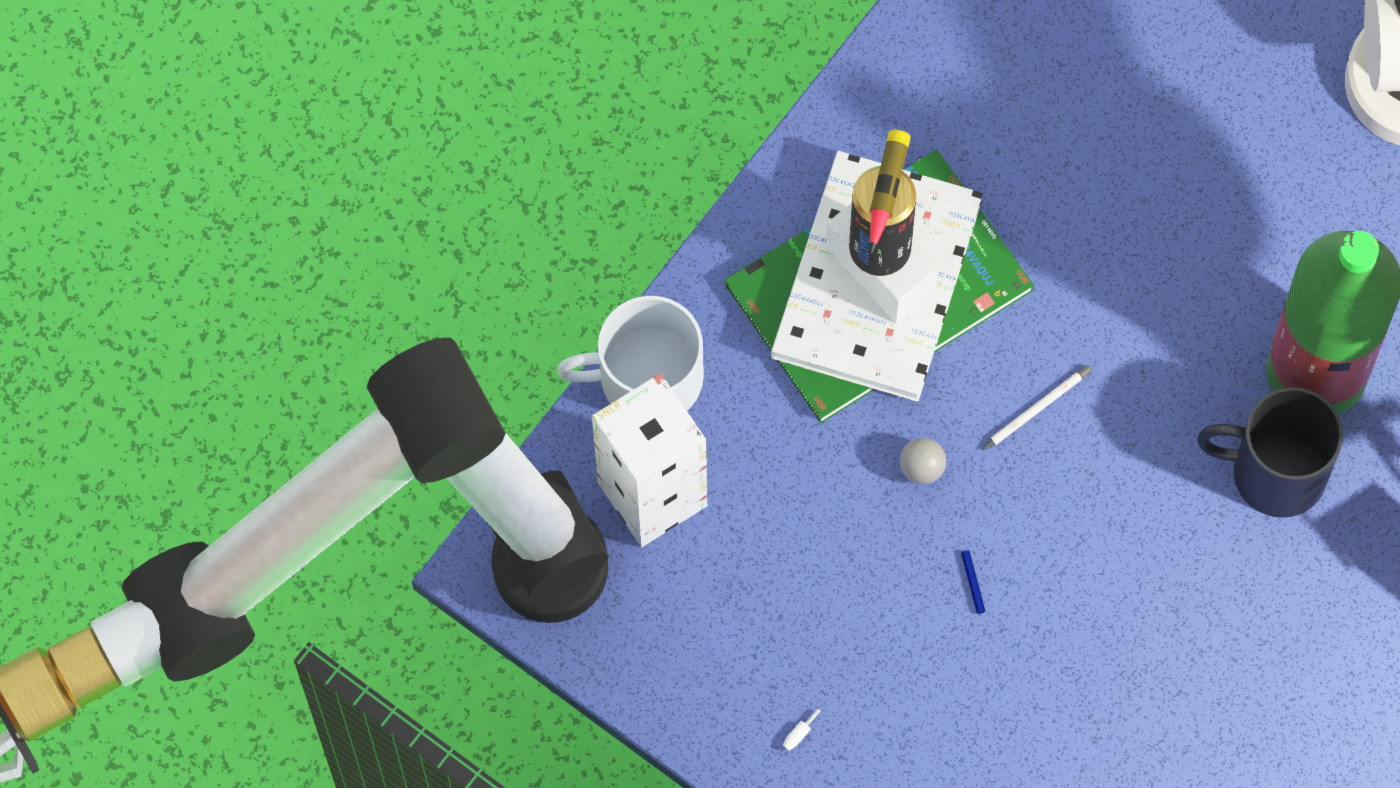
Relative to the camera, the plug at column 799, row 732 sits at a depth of 4.18 m.
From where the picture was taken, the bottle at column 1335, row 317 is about 4.04 m away.
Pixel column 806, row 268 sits 4.28 m from the camera.
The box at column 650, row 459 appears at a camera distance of 4.07 m.
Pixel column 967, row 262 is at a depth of 4.30 m.
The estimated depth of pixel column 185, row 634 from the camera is 3.80 m.
